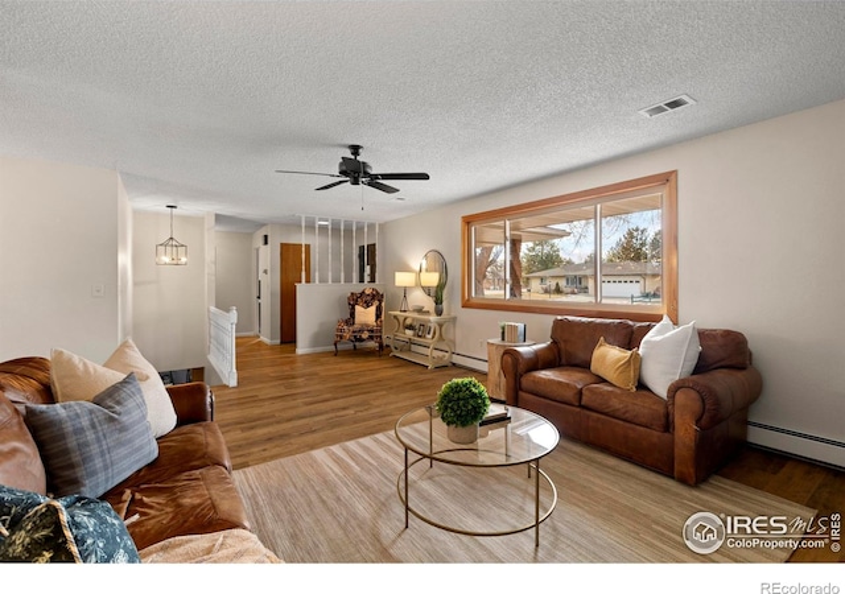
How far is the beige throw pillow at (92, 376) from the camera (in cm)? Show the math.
Opposite edges: (51, 351), (121, 380)
True size ≈ 33.3 cm
Apparent size = sqrt((121 - 51)^2 + (380 - 351)^2) = 76 px
Focal length ≈ 380 px
Distance from the camera = focal length * true size / apparent size = 380 * 33.3 / 76 = 166.5 cm
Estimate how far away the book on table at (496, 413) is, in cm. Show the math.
Opposite edges: (479, 423), (510, 416)
True size ≈ 18.1 cm
Apparent size = sqrt((510 - 479)^2 + (423 - 416)^2) = 32 px
Distance from the camera = focal length * true size / apparent size = 380 * 18.1 / 32 = 214.9 cm
